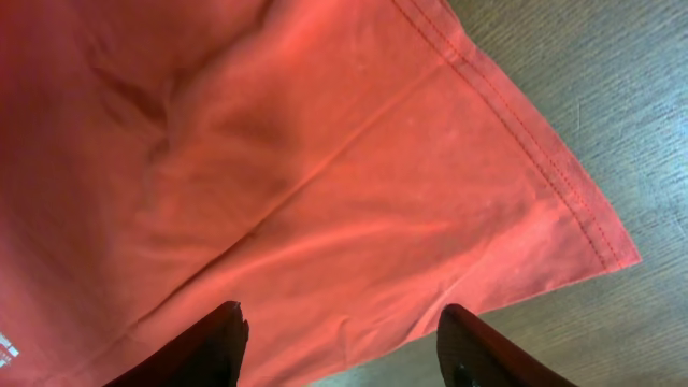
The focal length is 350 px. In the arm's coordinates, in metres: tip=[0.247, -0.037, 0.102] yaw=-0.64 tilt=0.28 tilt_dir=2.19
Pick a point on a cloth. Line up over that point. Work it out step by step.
Cloth: pixel (324, 161)
Going straight down, the gripper lands at: (391, 198)
Offset right in the image ≈ -0.036 m
Offset up in the image ≈ 0.017 m
Image right, in the arm's axes = (cos(yaw), sin(yaw)) = (cos(-0.64), sin(-0.64)) = (0.802, -0.597)
Image up, in the arm's axes = (-sin(yaw), cos(yaw)) = (0.597, 0.802)
Move = offset right * image right + offset up * image up = -0.036 * (0.802, -0.597) + 0.017 * (0.597, 0.802) = (-0.019, 0.035) m
Goal = tip + move = (0.247, -0.037) + (-0.019, 0.035) = (0.228, -0.002) m
Distance to move = sqrt((-0.019)^2 + 0.035^2) = 0.040 m
Already lined up (within 0.02 m)? 0.040 >= 0.02, so no
